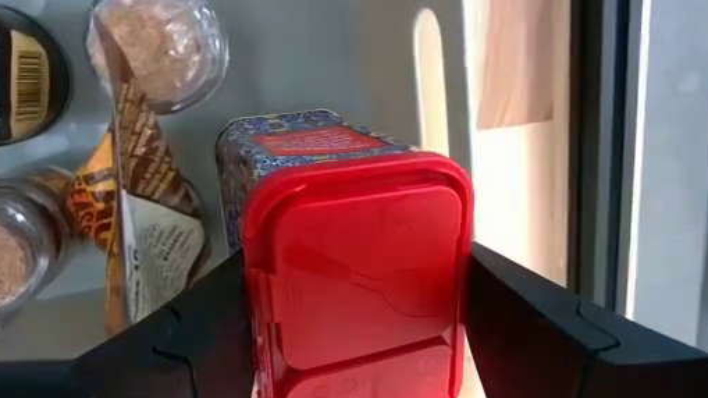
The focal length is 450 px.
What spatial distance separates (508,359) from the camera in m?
0.082

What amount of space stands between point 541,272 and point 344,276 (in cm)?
19.1

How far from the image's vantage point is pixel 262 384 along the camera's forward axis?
89 millimetres

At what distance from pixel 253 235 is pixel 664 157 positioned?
0.797 ft

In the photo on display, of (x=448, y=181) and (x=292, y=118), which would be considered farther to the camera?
(x=292, y=118)

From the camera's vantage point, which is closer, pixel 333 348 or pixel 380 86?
pixel 333 348

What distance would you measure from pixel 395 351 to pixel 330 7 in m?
0.144

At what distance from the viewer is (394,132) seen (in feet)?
0.663

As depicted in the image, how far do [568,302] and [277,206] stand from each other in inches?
2.00

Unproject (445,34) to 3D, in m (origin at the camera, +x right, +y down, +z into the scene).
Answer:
(0.040, -0.072, 0.200)

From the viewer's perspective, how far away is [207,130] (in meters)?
0.184

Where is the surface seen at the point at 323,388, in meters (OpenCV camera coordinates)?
(-0.006, 0.038, 0.090)

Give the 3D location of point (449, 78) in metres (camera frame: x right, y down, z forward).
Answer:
(0.043, -0.054, 0.206)

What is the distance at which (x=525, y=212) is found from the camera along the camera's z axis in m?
0.235

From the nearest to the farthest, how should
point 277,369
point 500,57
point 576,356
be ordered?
point 576,356 → point 277,369 → point 500,57

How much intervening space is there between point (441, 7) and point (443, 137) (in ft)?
0.185

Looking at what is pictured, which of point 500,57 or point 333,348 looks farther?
point 500,57

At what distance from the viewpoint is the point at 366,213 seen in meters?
0.084

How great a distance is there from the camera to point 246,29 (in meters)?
0.180

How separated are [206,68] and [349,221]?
0.252 ft

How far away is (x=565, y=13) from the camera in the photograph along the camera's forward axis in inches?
8.40

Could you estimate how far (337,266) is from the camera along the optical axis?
0.085 metres

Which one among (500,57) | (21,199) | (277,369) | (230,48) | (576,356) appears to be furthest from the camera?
(500,57)
